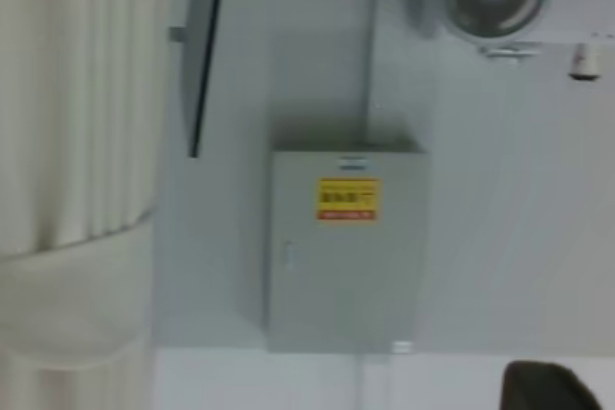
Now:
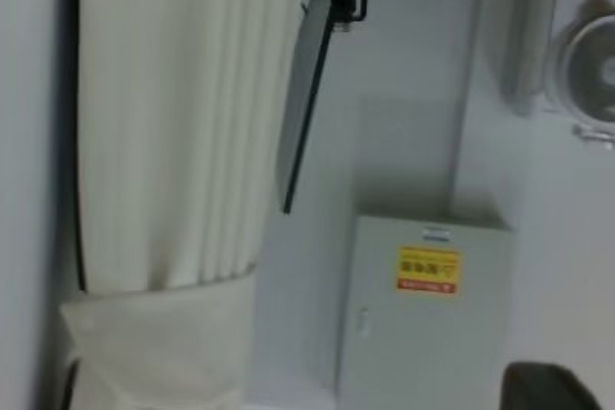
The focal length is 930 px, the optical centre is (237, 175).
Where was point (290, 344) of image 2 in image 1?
[218, 283]
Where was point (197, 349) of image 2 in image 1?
[92, 305]
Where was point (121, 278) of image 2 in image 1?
[7, 242]
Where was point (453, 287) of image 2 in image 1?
[373, 214]
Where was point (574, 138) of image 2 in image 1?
[480, 57]
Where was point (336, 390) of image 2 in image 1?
[265, 324]
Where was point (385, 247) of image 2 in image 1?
[304, 180]
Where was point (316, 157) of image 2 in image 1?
[230, 95]
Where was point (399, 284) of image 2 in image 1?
[320, 216]
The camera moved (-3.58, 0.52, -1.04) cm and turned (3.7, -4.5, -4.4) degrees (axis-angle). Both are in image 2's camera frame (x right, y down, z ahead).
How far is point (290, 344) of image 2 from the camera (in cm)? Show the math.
Match in image 1: (218, 283)
Lens distortion: small
Corrected for the turn = (218, 283) rotated by (-3.7, 4.5, 4.4) degrees = (281, 346)
Shift in x = 281 - 290 = -9 px, too small to triangulate
Depth ≈ 379.8 cm
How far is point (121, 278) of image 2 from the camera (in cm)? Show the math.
Match in image 1: (7, 242)
Lens distortion: small
Corrected for the turn = (7, 242) rotated by (-3.7, 4.5, 4.4) degrees = (75, 286)
Shift in x = 75 - 121 = -46 px
Pixels from centre = 75 - 237 = -162 px
Depth = (focal length · move right - pixels from centre · move ahead) / shift = (930 · (-3.58) - (-162) · (-1.04)) / (-46) = (-3329.4 - 168.48) / (-46) = -3497.88 / (-46) = 76.0 cm
